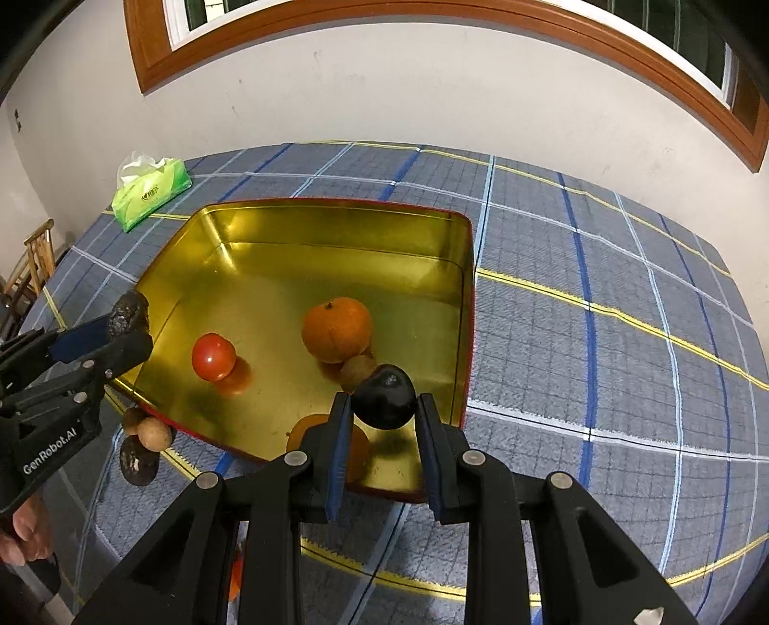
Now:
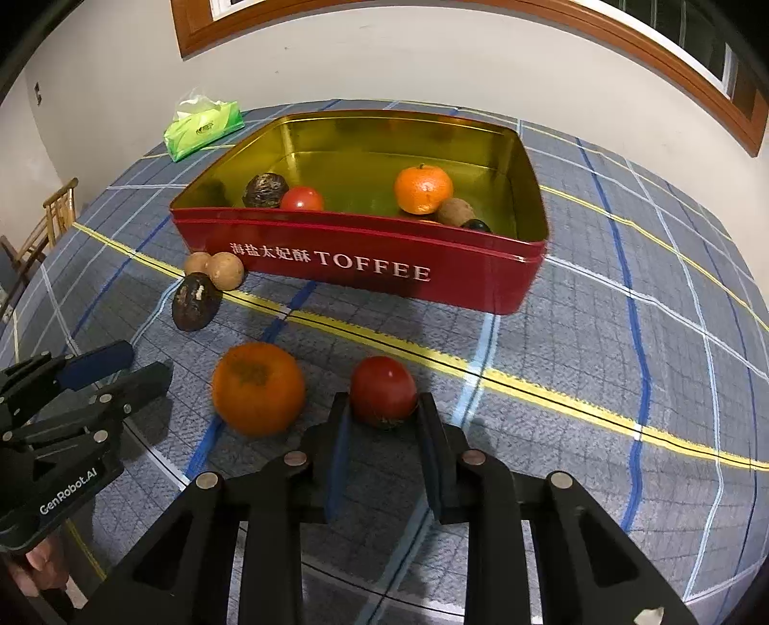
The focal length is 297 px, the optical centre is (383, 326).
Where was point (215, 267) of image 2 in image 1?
[145, 433]
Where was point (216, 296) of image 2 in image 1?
[152, 460]
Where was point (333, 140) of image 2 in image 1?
[260, 230]
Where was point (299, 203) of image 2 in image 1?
[209, 358]
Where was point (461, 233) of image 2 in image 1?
hidden
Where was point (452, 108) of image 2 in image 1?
[412, 150]
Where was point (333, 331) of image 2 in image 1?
hidden
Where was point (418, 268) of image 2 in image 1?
hidden
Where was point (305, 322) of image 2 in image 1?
hidden
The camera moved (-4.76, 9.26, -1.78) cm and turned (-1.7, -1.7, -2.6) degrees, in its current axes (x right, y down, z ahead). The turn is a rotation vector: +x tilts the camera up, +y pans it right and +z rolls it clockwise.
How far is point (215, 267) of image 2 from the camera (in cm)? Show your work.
Same point in image 1: (145, 433)
Lens distortion: too large to triangulate
Depth ≈ 15.5 cm
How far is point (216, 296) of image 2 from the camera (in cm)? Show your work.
Same point in image 1: (152, 460)
Lens distortion: too large to triangulate
Depth ≈ 15.6 cm
